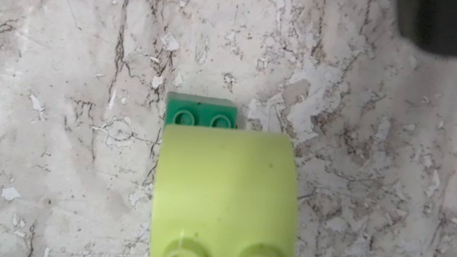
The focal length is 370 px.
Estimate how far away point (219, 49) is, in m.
0.178
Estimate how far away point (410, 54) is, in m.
0.190
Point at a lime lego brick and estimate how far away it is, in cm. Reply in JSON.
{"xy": [223, 238], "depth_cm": 7.7}
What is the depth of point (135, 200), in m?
0.182
